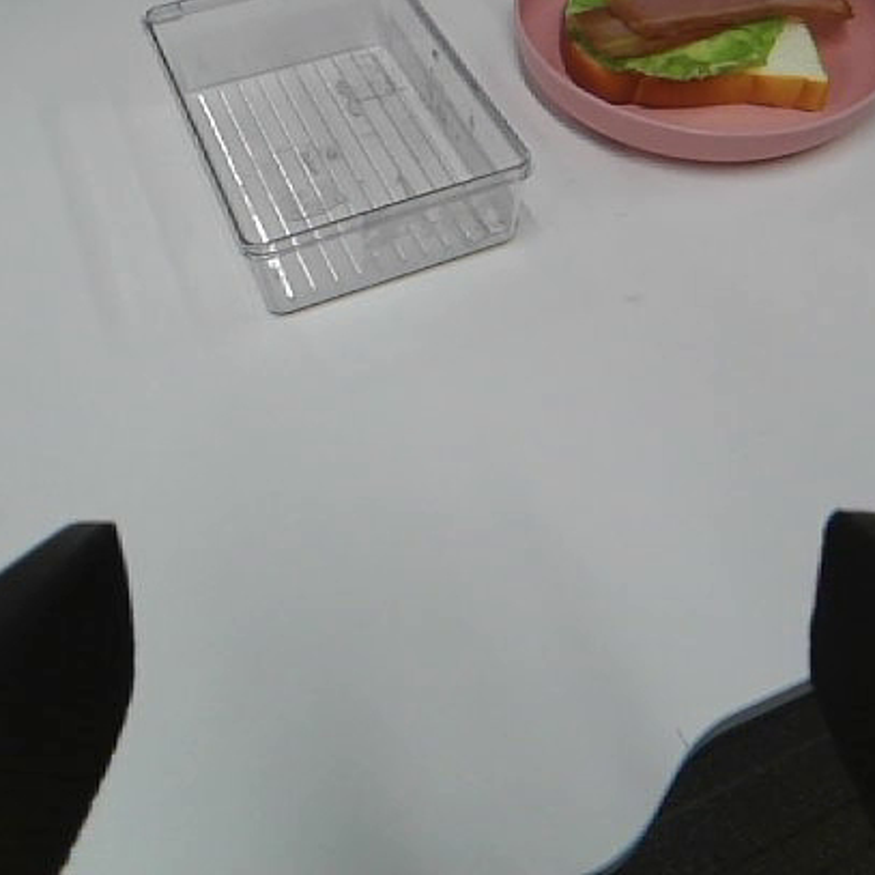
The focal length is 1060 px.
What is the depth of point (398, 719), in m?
0.35
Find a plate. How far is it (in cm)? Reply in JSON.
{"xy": [867, 48], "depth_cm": 57.2}
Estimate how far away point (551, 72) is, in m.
0.55
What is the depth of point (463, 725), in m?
0.35
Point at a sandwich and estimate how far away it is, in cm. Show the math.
Pixel: (667, 31)
Endpoints: (567, 13), (819, 54)
Apparent size = sqrt((819 - 567)^2 + (54 - 13)^2) = 255 px
True size ≈ 13.4 cm
Distance from the camera = focal length * true size / apparent size = 1060 * 13.4 / 255 = 55.7 cm
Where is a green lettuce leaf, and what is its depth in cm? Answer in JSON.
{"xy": [738, 48], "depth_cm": 55.5}
